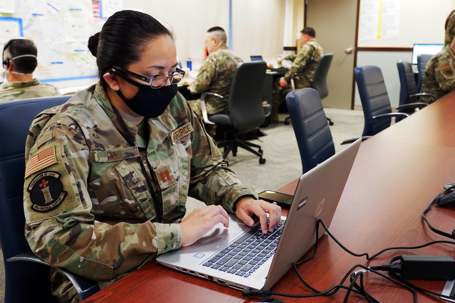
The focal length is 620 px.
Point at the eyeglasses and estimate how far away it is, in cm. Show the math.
Position in the image: (156, 79)
Opposite edges: (113, 66), (182, 78)
Span in the image = √((182 − 113)² + (78 − 66)²) = 70 px
Real span ≈ 15.6 cm
Distance from the camera = focal length × real span / span in the image = 620 × 15.6 / 70 = 138.2 cm
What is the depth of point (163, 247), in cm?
120.8
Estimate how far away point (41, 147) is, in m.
1.249
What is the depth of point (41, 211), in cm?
120.4
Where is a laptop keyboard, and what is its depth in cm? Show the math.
Position in the image: (247, 252)
Opposite edges: (204, 266), (283, 225)
Span in the image = √((283 − 204)² + (266 − 225)²) = 89 px
Real span ≈ 16.9 cm
Distance from the camera = focal length × real span / span in the image = 620 × 16.9 / 89 = 117.7 cm
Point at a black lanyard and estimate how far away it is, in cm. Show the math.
Position in the image: (142, 166)
Opposite edges: (113, 105), (160, 222)
Span in the image = √((160 − 113)² + (222 − 105)²) = 126 px
Real span ≈ 28.5 cm
Distance from the camera = focal length × real span / span in the image = 620 × 28.5 / 126 = 140.2 cm
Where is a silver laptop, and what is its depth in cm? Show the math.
Position in the image: (264, 248)
Opposite edges: (202, 277), (360, 141)
Span in the image = √((360 − 202)² + (277 − 141)²) = 208 px
Real span ≈ 38.5 cm
Distance from the camera = focal length × real span / span in the image = 620 × 38.5 / 208 = 114.8 cm
